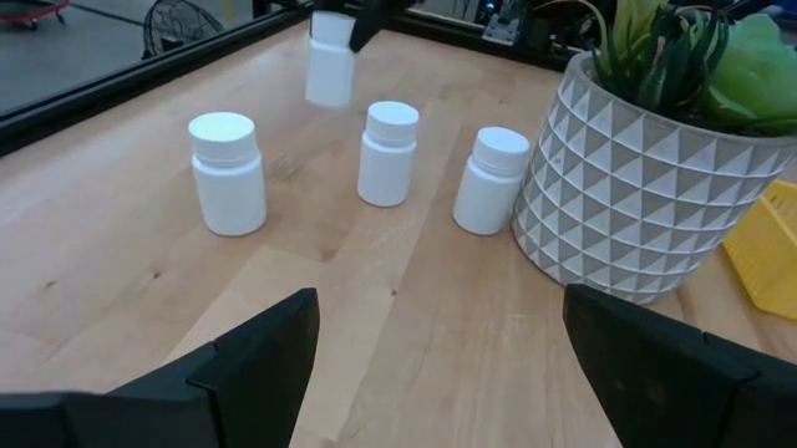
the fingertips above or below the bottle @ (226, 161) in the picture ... Below.
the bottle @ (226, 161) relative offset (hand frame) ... 11.0 cm left, 1.3 cm up, 13.1 cm forward.
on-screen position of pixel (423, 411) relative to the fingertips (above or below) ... Below.
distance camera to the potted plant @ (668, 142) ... 19.7 cm.
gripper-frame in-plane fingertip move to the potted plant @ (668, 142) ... 12.1 cm right, 2.8 cm up.
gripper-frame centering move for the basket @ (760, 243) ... 25.3 cm right, 5.5 cm down.
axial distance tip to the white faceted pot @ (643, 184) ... 11.1 cm.
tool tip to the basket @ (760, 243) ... 31.4 cm.
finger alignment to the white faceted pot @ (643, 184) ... 11.7 cm right, 0.5 cm up.
